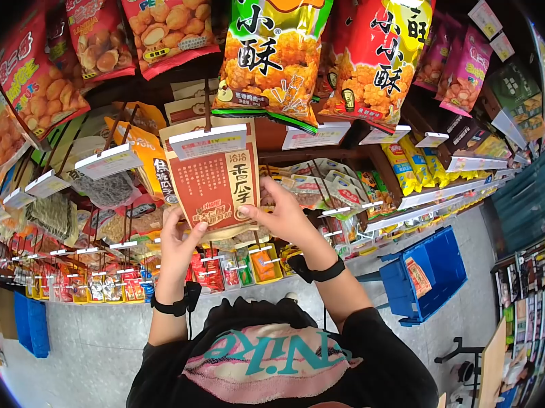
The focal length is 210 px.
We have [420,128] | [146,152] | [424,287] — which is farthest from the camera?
[424,287]

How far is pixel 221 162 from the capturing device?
0.946ft

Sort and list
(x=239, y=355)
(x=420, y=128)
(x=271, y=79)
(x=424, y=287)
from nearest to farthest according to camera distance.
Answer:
(x=271, y=79), (x=239, y=355), (x=420, y=128), (x=424, y=287)

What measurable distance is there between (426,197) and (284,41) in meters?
0.649

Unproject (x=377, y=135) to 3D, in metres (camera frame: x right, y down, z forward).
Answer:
(0.151, -0.100, 0.262)

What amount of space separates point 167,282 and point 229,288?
0.946 m

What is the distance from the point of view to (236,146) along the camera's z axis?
229 millimetres

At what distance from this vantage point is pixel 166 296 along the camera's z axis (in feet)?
1.040

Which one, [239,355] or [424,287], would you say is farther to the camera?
[424,287]

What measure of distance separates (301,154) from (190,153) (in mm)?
446

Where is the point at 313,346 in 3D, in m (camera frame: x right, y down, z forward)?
(0.062, 0.216, 0.259)

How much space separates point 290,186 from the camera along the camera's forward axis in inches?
23.68

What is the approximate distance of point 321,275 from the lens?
36.2 centimetres

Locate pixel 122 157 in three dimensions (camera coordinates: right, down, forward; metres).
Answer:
(-0.159, -0.051, 0.176)

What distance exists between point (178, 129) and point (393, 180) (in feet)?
1.804

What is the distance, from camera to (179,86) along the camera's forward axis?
11.89 inches

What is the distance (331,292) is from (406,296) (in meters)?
0.804

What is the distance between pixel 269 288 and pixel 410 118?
134.7 cm

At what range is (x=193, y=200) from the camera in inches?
11.85

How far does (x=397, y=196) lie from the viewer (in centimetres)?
51.0

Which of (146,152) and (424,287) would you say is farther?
(424,287)

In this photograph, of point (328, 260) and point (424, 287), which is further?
point (424, 287)

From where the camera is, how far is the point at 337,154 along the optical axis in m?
0.646
